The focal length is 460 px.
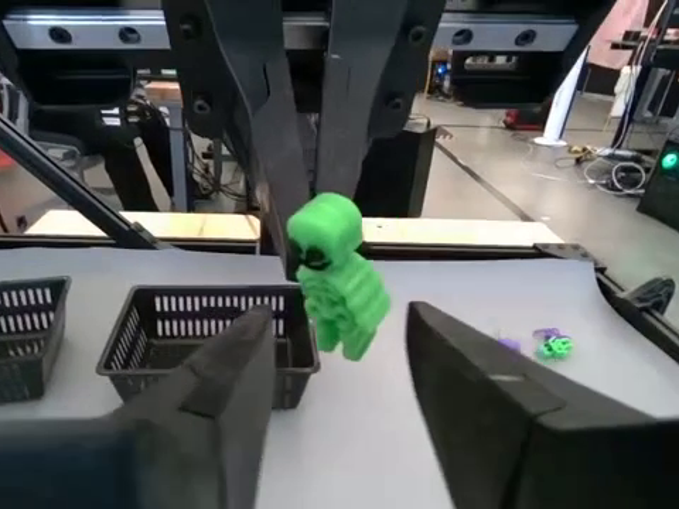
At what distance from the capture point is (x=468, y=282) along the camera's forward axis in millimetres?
545

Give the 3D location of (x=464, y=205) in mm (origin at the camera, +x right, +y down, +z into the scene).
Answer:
(800, -316, 3086)

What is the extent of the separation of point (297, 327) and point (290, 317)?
0.016 meters

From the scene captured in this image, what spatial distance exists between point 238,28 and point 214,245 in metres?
0.451

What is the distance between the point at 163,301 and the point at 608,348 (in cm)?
42.5

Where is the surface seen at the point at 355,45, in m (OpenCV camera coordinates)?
(0.004, -0.053, 0.118)

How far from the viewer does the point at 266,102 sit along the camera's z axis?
0.120 metres

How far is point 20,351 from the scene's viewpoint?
37.6 centimetres

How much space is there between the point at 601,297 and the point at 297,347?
0.362m

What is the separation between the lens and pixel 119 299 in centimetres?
45.6

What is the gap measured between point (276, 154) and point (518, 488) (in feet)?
0.303

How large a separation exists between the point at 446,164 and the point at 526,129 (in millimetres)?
1432

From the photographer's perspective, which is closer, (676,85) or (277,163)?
(277,163)

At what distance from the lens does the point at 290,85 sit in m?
0.122

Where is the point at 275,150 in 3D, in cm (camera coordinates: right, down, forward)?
(-1.8, -2.8, 12.3)

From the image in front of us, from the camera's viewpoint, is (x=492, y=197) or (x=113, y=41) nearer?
(x=113, y=41)

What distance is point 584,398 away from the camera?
67 mm

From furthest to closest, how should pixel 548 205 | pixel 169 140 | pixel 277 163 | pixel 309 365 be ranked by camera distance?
pixel 548 205 > pixel 169 140 > pixel 309 365 > pixel 277 163

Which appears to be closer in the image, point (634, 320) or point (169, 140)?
point (634, 320)

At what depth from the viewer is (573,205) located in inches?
128.84

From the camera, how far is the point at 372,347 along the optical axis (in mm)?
434

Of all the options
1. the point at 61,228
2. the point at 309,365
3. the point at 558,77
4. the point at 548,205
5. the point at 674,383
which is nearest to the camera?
the point at 558,77

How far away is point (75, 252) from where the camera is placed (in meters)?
0.477
